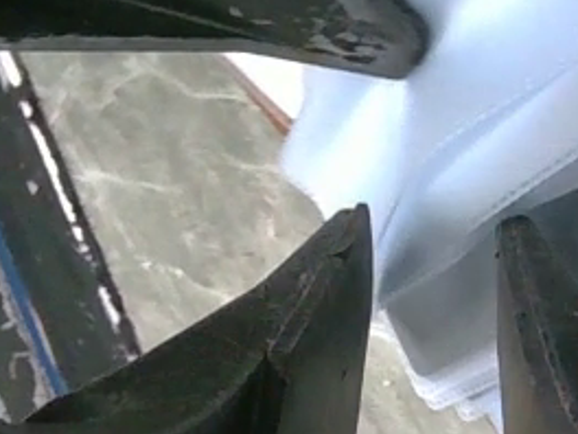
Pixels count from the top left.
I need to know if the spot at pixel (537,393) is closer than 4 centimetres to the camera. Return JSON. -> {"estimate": false}
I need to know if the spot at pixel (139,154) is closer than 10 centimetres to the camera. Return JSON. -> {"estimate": false}
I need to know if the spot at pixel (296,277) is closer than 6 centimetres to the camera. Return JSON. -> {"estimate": false}
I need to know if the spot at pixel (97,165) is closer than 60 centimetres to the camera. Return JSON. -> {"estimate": true}
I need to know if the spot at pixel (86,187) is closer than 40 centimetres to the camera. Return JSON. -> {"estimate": true}
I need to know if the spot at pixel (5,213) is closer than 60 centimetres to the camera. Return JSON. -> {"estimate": true}
